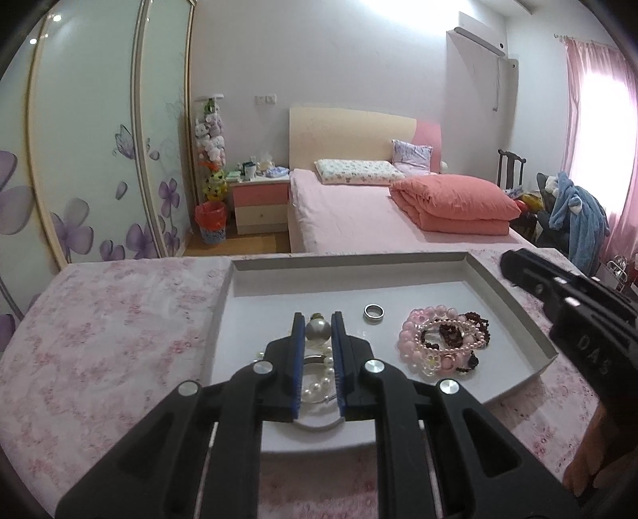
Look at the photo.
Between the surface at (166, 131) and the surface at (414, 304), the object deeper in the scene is the surface at (166, 131).
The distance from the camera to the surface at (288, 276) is 0.3 m.
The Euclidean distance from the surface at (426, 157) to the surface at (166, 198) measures 2.2 m.
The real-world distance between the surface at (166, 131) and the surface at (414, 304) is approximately 1.8 m.
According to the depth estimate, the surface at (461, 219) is 1.1 m from the camera.
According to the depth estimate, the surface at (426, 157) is 2.0 m from the camera.
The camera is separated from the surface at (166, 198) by 1.4 m.
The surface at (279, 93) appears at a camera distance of 1.7 m.
